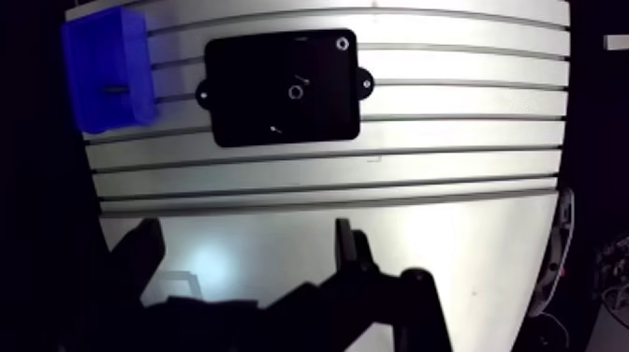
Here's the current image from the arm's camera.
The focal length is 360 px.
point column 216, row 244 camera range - 21.9 in.
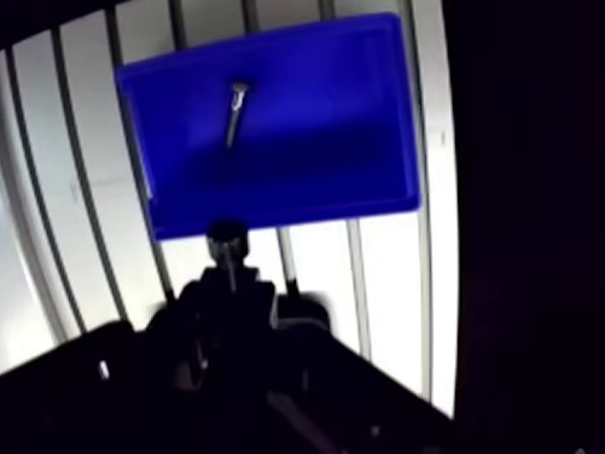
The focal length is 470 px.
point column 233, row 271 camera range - 6.6 in.
